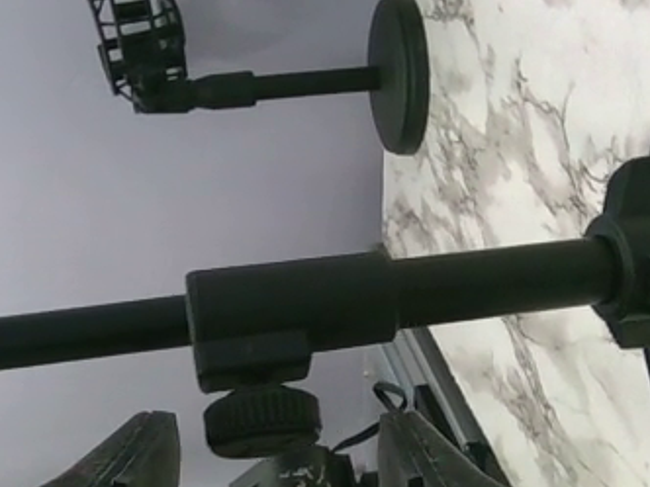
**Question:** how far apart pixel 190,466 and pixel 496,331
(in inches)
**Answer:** around 20.2 inches

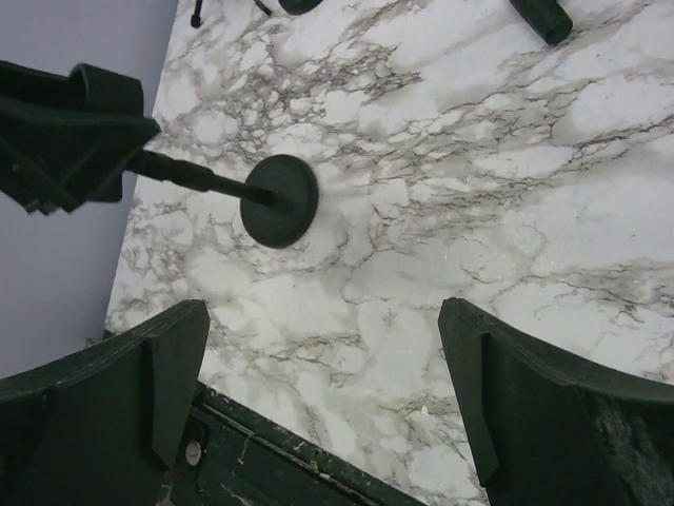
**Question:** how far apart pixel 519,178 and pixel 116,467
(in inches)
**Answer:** around 13.0 inches

